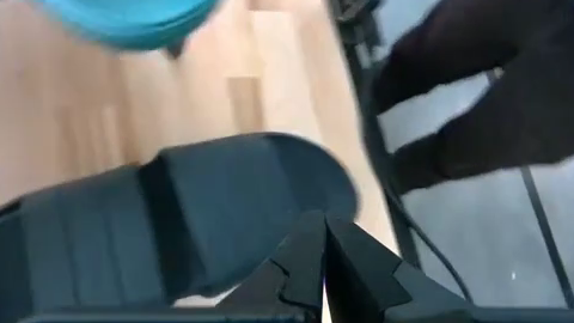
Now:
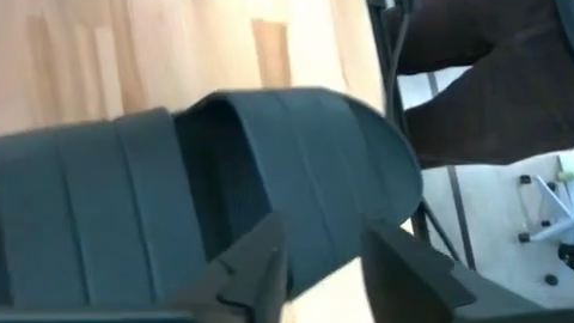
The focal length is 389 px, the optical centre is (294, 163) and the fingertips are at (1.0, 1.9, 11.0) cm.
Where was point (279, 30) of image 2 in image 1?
[251, 83]
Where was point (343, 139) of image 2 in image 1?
[264, 170]
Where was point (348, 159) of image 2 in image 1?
[271, 185]
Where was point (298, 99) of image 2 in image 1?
[225, 146]
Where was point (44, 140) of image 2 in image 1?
[52, 194]
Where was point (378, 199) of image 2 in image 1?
[298, 212]
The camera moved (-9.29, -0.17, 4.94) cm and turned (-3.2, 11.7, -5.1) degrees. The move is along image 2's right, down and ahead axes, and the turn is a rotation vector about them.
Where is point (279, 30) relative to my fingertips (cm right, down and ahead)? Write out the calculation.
Same point in image 1: (251, 83)
Lens distortion: small
Corrected for the turn = (251, 83) rotated by (3.2, -11.7, 5.1) degrees = (175, 49)
Parallax in x = 175 - 279 = -104 px
Pixels from centre = 175 - 294 = -119 px
Depth = (focal length * move right - pixels from centre * move ahead) / parallax = (389 * (-9.29) - (-119) * 4.94) / (-104) = (-3613.81 - (-587.86)) / (-104) = -3025.95 / (-104) = 29.1 cm
Right of the camera = (x - centre x) * depth / focal length = (279 - 294) * 29.1 / 389 = -1.1 cm
Down from the camera = (y - centre y) * depth / focal length = (30 - 163) * 29.1 / 389 = -9.9 cm
Offset = (right, down, depth) - fingertips = (-1.1, -9.9, 29.1) - (1.0, 1.9, 11.0) = (-2.1, -11.8, 18.1) cm
Between the fingers? no
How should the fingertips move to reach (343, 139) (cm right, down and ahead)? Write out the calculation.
Same point in image 1: (264, 170)
Lens distortion: small
Corrected for the turn = (264, 170) rotated by (3.2, -11.7, 5.1) degrees = (182, 142)
Parallax in x = 182 - 343 = -161 px
Pixels from centre = 182 - 294 = -112 px
Depth = (focal length * move right - pixels from centre * move ahead) / parallax = (389 * (-9.29) - (-112) * 4.94) / (-161) = (-3613.81 - (-553.28)) / (-161) = -3060.53 / (-161) = 19.0 cm
Right of the camera = (x - centre x) * depth / focal length = (343 - 294) * 19.0 / 389 = 2.4 cm
Down from the camera = (y - centre y) * depth / focal length = (139 - 163) * 19.0 / 389 = -1.2 cm
Offset = (right, down, depth) - fingertips = (2.4, -1.2, 19.0) - (1.0, 1.9, 11.0) = (1.4, -3.1, 8.0) cm
Between the fingers? no
